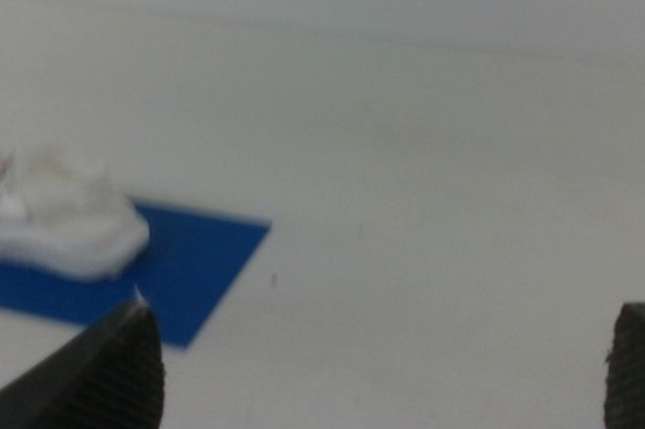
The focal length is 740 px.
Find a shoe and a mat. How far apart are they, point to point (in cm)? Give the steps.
Shoe: at (38, 209), depth ≈ 37.1 cm
Mat: at (209, 252), depth ≈ 39.4 cm
Gap across the image ≈ 8.4 cm
Depth gap = 39.4 − 37.1 = 2.3 cm
Straight-line distance = √(gap across the image² + depth gap²) = √(8.4² + 2.3²) = 8.7 cm
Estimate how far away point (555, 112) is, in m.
0.53
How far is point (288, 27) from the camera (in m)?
0.68
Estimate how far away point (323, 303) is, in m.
0.36
